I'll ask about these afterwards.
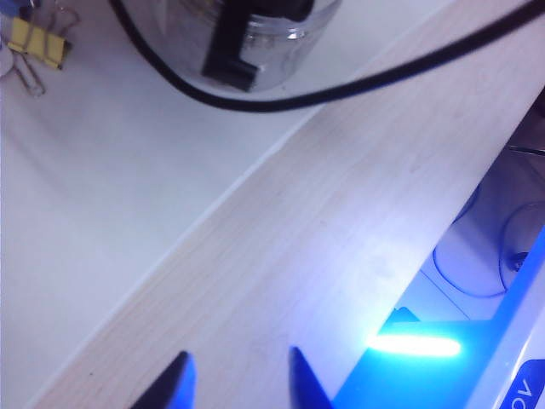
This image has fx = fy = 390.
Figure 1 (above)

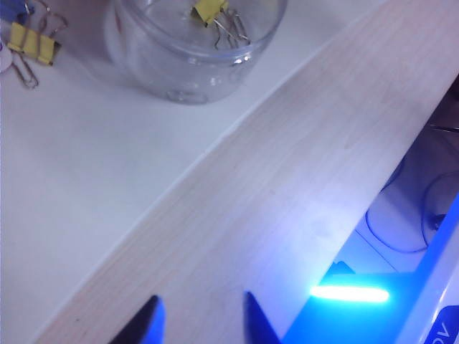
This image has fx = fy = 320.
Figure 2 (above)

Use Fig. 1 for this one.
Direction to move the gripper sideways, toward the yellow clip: left.
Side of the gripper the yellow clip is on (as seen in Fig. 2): left
